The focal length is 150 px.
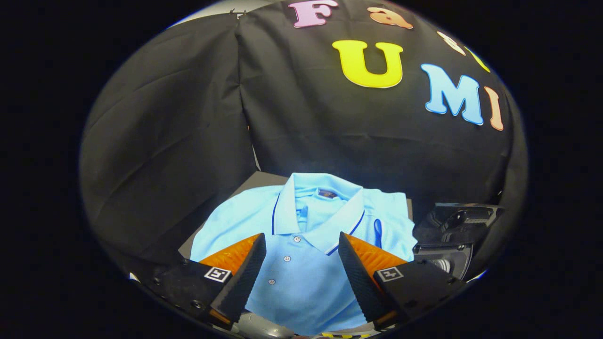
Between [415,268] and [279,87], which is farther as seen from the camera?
[279,87]

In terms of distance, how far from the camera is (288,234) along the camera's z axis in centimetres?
19.8

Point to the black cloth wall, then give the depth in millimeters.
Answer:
(188, 141), 497 millimeters

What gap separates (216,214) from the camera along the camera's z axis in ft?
0.739

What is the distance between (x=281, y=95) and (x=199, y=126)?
388 millimetres

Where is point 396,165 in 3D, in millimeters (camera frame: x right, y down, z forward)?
(469, -60, 699)

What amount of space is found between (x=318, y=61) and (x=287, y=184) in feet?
2.093

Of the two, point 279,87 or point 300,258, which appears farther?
point 279,87

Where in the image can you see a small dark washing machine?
(452, 230)

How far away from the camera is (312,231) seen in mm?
196

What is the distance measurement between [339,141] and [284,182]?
1.560 feet

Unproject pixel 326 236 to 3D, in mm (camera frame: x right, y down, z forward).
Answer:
(27, 92, 191)

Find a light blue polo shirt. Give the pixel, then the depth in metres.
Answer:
(301, 245), 0.185 metres

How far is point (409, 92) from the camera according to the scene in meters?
0.473

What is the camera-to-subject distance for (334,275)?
14.8 cm

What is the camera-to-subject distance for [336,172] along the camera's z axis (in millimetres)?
826

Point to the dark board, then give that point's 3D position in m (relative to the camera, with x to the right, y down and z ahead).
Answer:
(254,181), at (-0.127, 0.016, 0.368)

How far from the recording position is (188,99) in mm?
419

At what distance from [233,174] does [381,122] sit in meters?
0.769

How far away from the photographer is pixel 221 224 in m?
0.205

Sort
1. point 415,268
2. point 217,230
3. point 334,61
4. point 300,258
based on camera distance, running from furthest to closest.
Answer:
point 334,61
point 217,230
point 300,258
point 415,268
